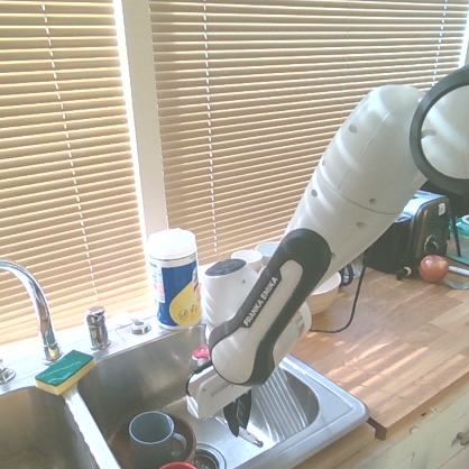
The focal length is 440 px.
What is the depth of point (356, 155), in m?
0.453
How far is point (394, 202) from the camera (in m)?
0.469
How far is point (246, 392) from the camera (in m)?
0.813
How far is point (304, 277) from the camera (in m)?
0.508
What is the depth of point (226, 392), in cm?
76.5
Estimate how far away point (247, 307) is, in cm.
56.2
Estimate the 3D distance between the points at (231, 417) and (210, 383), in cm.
12.5
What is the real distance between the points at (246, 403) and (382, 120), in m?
0.567
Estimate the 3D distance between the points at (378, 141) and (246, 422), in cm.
58.9
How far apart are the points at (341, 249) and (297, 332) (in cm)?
18.8
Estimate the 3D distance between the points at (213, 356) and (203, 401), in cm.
15.9
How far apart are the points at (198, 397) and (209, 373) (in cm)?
4.5
